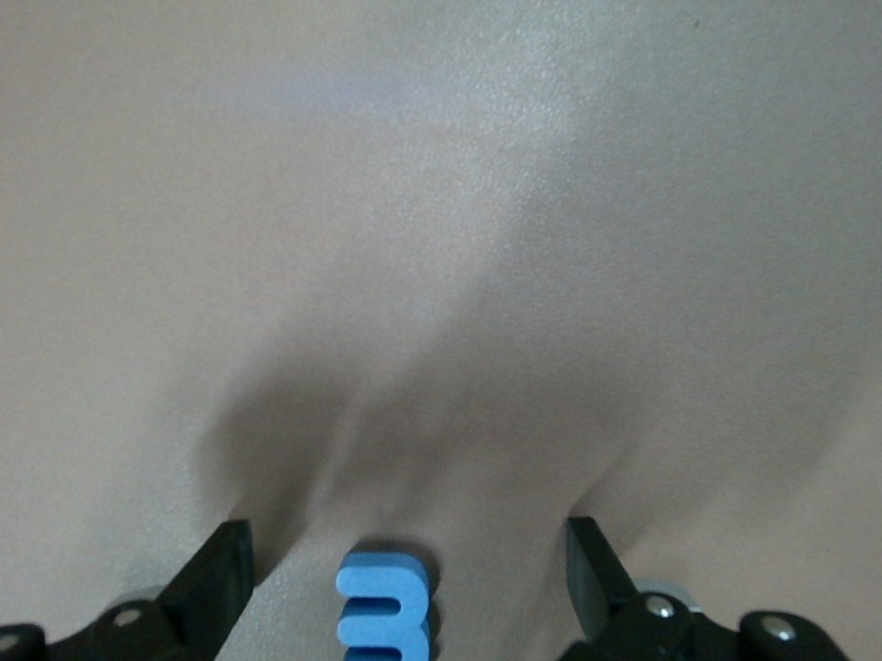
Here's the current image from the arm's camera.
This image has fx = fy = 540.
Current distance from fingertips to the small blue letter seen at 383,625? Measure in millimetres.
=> Looks like 31 millimetres.
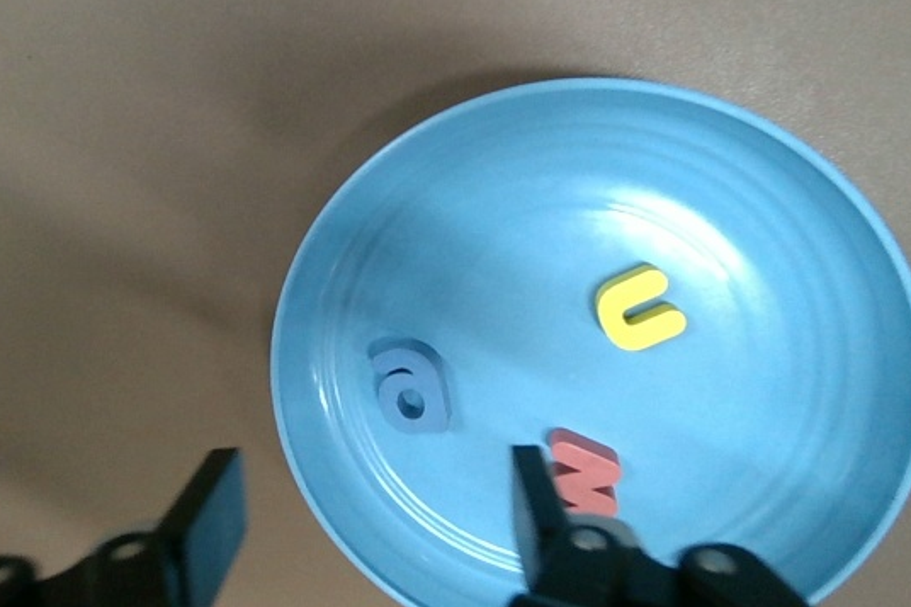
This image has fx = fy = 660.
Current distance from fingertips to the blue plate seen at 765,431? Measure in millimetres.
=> Looks like 133 millimetres.
